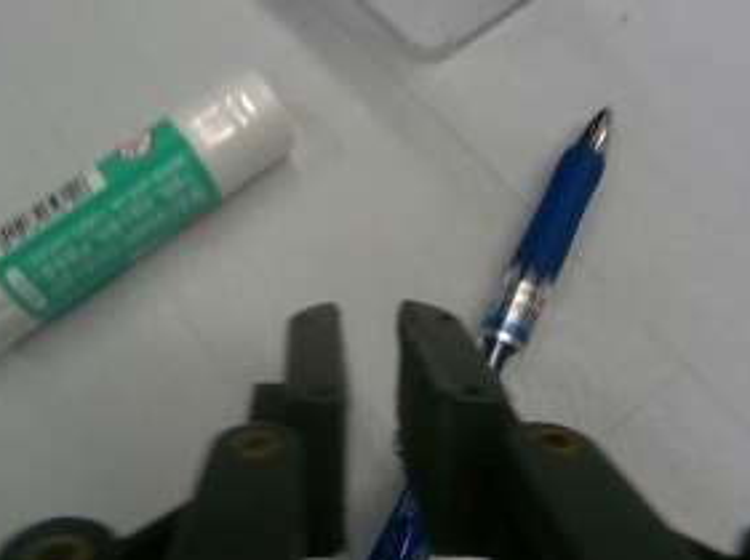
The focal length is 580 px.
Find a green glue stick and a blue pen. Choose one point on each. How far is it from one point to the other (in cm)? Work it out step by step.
Green glue stick: pixel (70, 241), depth ~ 14.0 cm
Blue pen: pixel (401, 553), depth ~ 12.3 cm
Gap in the image plane ~ 10.3 cm
Depth gap = 14.0 - 12.3 = 1.7 cm
Distance = sqrt(gap in the image plane**2 + depth gap**2) = sqrt(10.3**2 + 1.7**2) = 10.4 cm
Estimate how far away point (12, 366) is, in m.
0.156
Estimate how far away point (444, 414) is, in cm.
7.4
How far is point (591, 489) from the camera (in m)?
0.061
